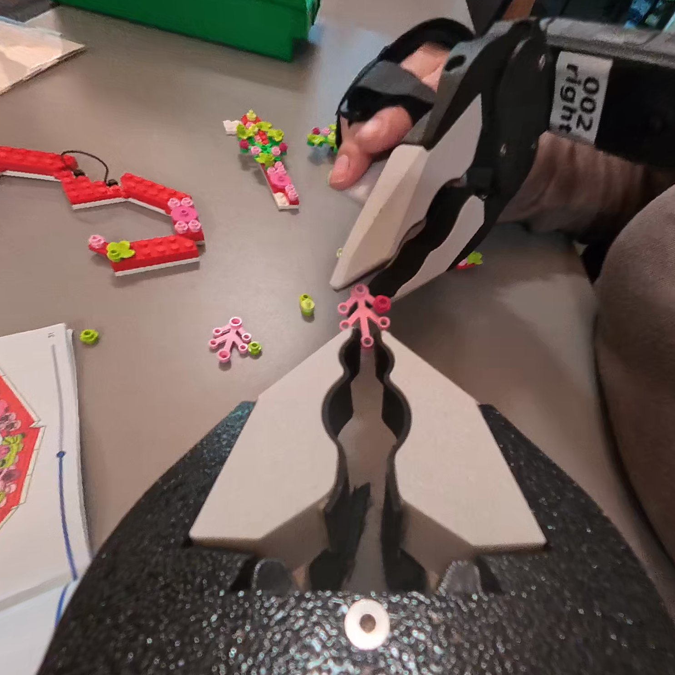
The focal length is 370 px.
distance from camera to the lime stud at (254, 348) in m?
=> 0.209 meters
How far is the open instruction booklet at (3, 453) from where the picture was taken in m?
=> 0.157 meters
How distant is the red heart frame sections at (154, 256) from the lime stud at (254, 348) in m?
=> 0.088 meters
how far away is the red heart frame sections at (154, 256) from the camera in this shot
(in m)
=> 0.235 meters
